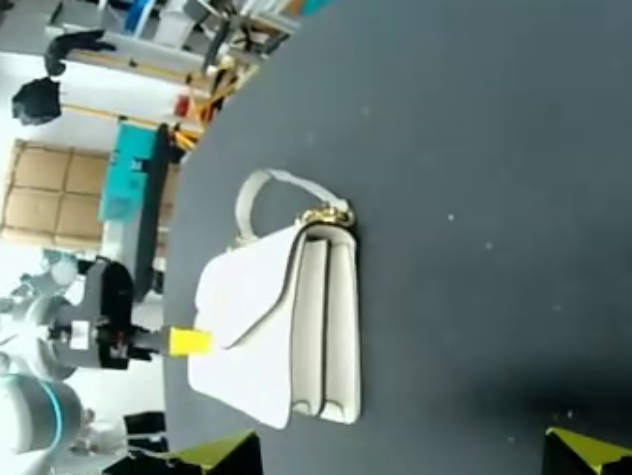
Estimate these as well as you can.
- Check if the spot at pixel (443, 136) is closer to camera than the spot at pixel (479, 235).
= No
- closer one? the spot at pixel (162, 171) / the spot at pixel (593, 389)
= spot at pixel (593, 389)
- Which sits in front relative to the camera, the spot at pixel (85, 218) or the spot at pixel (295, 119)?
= spot at pixel (295, 119)
